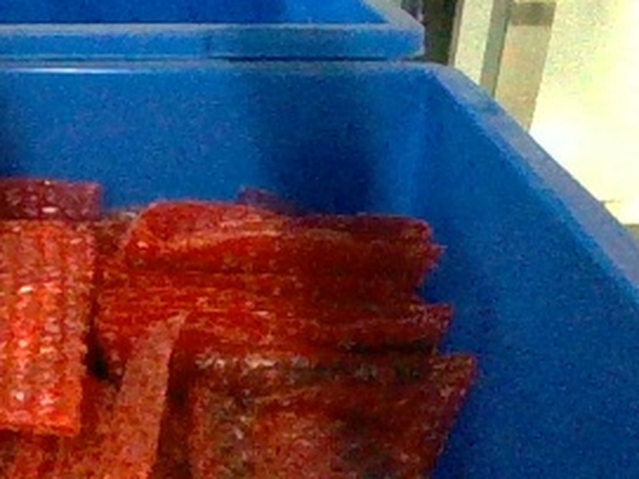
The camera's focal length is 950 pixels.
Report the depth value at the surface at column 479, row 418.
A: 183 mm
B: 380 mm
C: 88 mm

B

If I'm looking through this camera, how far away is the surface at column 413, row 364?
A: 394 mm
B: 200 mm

A

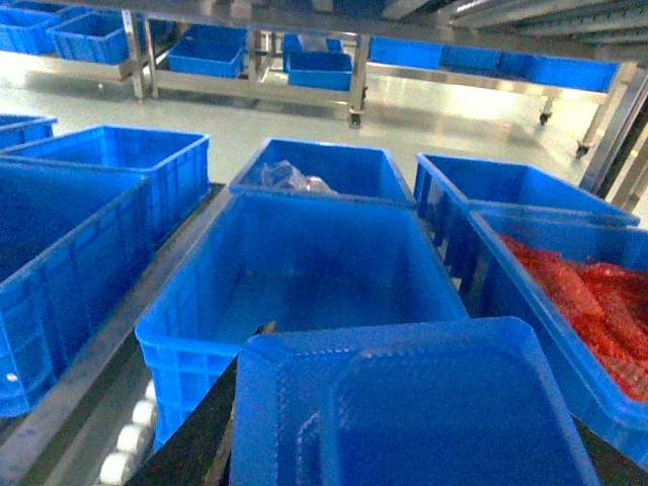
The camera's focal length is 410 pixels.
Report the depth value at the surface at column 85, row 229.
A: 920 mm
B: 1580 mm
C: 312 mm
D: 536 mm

D

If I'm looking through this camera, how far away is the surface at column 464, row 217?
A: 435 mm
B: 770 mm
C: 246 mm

B

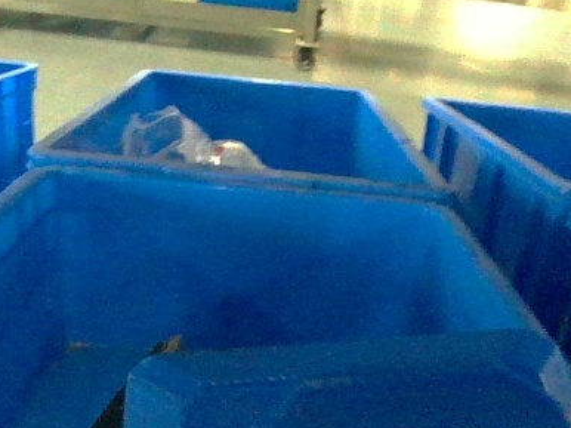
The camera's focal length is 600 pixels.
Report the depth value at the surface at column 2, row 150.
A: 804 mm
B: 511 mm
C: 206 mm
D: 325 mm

A

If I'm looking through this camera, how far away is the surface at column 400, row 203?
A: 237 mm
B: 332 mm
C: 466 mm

C

